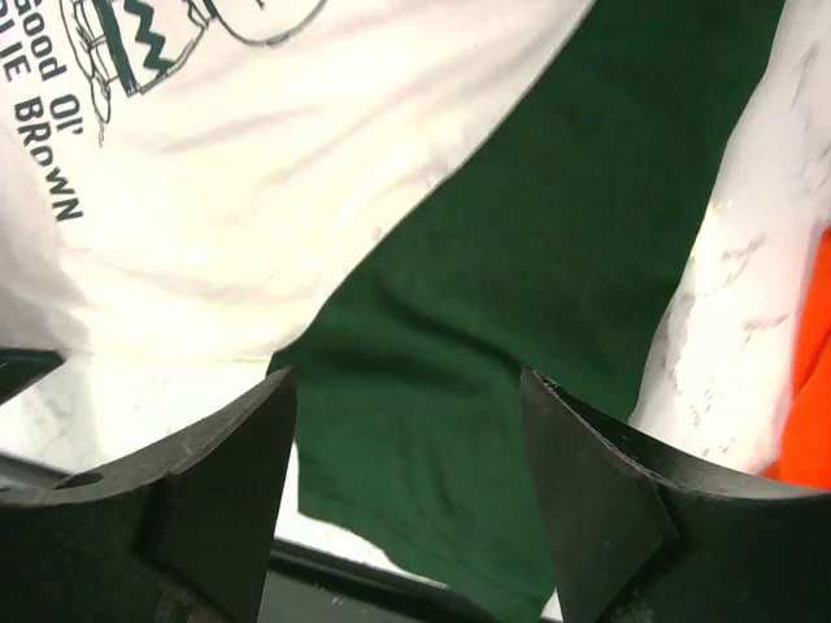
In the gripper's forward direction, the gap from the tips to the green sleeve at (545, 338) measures 7.3cm.
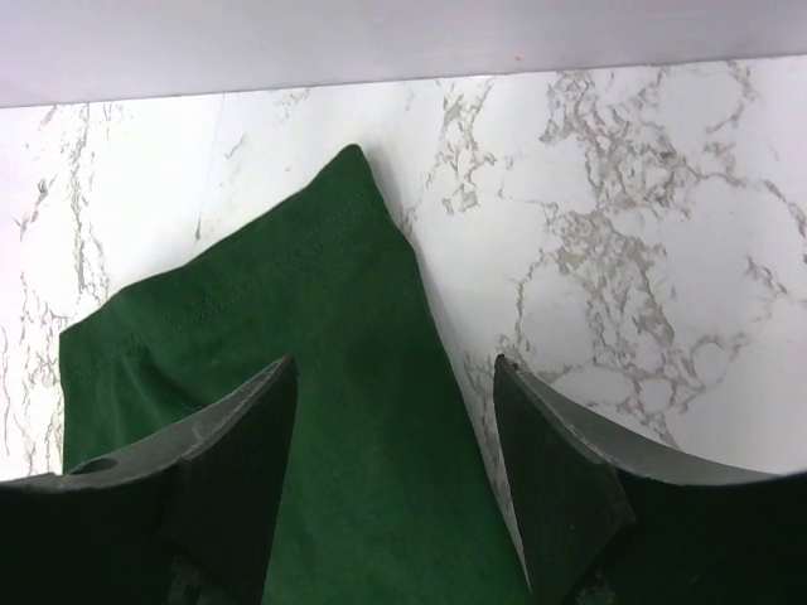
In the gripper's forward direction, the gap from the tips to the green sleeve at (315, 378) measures 1.5cm.
